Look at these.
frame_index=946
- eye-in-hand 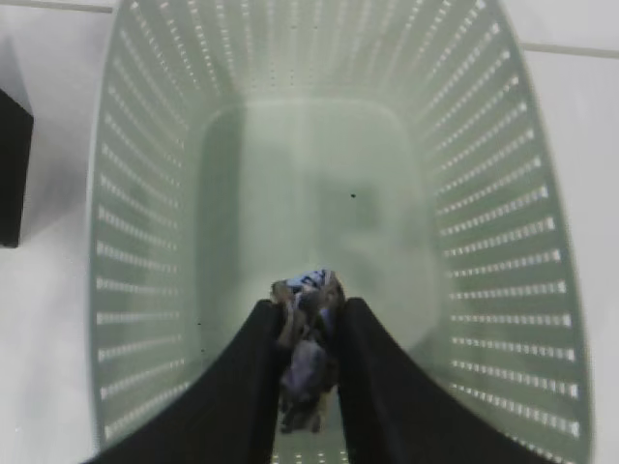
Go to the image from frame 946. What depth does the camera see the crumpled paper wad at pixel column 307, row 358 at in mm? 97 mm.
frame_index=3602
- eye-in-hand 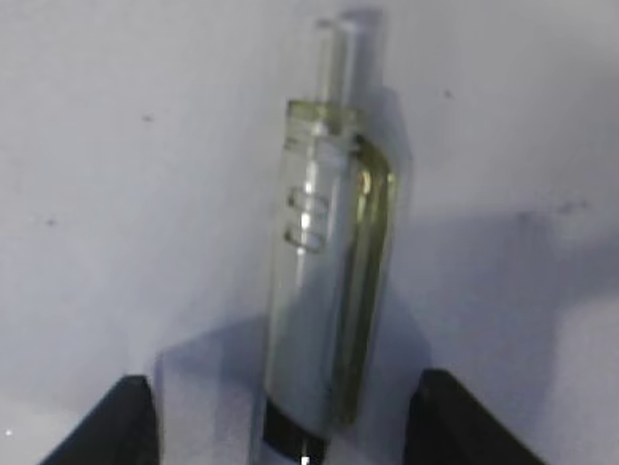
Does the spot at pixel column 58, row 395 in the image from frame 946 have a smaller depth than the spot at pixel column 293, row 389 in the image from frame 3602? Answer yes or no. No.
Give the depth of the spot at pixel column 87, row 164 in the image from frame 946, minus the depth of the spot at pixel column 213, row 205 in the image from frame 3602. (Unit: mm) 133 mm.
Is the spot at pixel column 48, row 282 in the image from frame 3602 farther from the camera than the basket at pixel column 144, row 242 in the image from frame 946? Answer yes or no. No.
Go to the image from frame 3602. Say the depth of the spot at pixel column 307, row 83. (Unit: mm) 109 mm.
